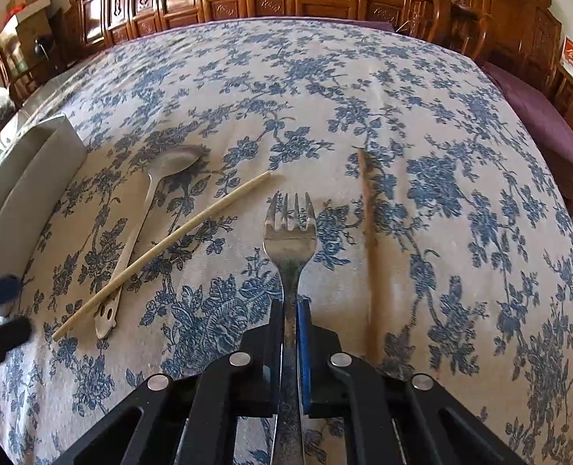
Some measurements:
(1) Quick one: depth of the fork at x=291, y=256?
1: 14 mm 2: 61 mm 3: 127 mm 4: 29 mm
Solution: 3
(2) Not the pixel distance, the real one: how far is the fork at x=291, y=256 from the spoon at x=172, y=161?
1: 135 mm 2: 94 mm
Solution: 1
(3) the spoon at x=172, y=161 vs the table at x=375, y=86, which is further away
1: the table 2: the spoon
Solution: 1
(4) The darker chopstick at x=370, y=229 is how far from the camera?
1: 314 mm 2: 77 mm 3: 156 mm 4: 632 mm
Solution: 3
(5) Where along the depth axis is point x=308, y=227, counting from the camera?
1: 83 mm 2: 51 mm 3: 133 mm 4: 215 mm
Solution: 3
(6) Which of these two is further from the camera: point x=496, y=356, point x=153, y=67?
1: point x=496, y=356 2: point x=153, y=67
Solution: 2
